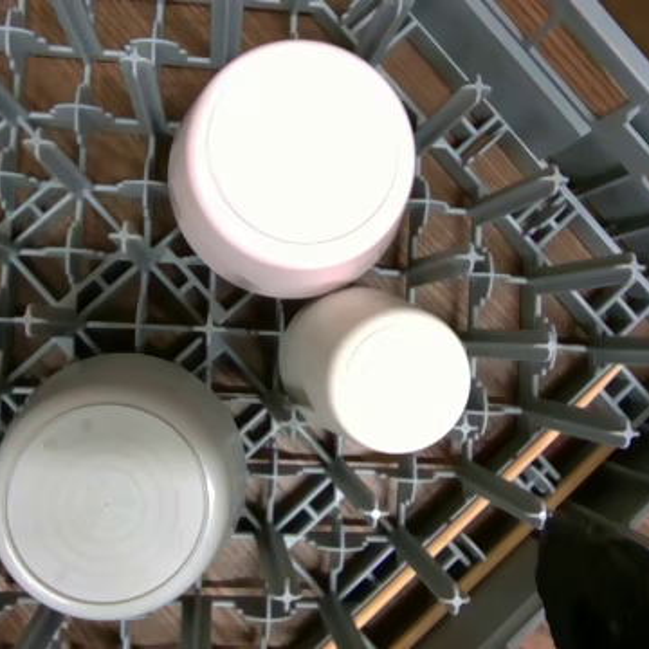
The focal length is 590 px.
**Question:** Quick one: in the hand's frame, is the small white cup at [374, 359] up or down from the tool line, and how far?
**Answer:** down: 1.5 in

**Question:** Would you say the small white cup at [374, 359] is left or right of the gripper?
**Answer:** right

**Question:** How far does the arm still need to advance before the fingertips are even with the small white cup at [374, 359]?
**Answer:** around 4.9 in

